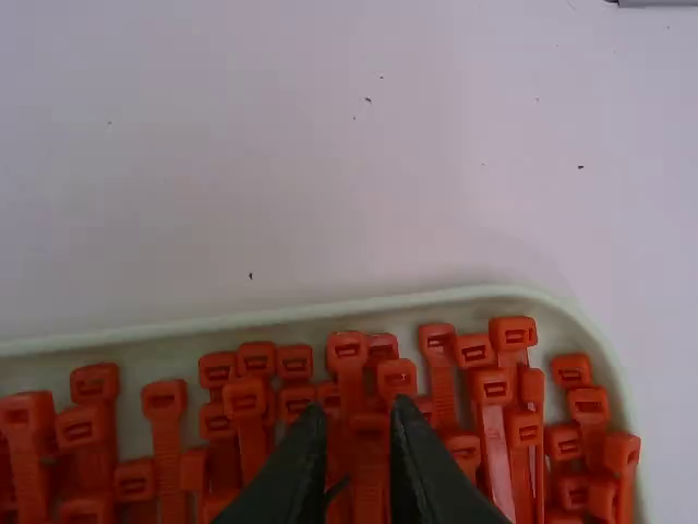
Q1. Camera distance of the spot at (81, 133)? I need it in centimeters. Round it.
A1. Approximately 12 cm.

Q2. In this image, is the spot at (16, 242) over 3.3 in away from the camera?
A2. Yes.

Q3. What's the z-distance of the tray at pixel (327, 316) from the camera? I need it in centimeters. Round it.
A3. It's roughly 11 cm from the lens.

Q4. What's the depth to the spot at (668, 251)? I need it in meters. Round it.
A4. Close to 0.14 m.

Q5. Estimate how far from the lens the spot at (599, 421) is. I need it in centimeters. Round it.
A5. Depth: 11 cm.

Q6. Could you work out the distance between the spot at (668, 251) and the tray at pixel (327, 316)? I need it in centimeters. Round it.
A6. Around 11 cm, point to point.

